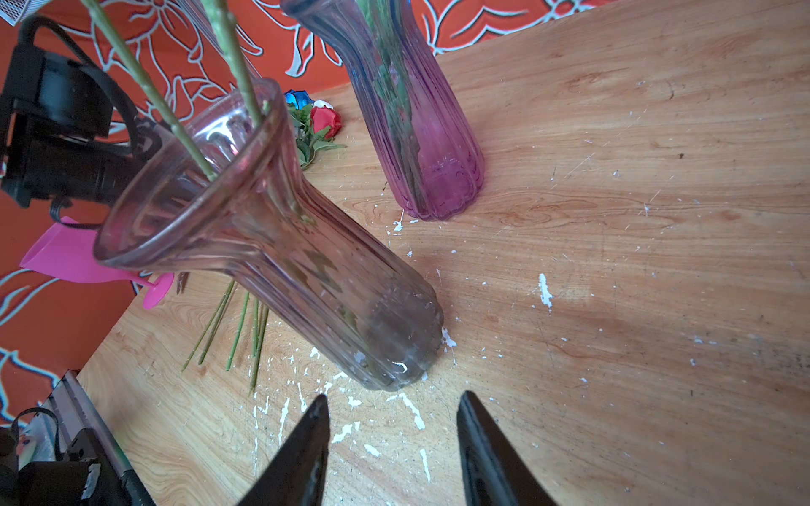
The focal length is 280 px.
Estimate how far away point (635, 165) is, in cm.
26.0
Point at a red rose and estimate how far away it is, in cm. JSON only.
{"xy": [325, 117], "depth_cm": 54.4}
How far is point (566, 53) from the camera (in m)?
0.382
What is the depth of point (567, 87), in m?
0.348
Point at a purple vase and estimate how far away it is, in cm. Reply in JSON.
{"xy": [428, 152], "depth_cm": 27.0}
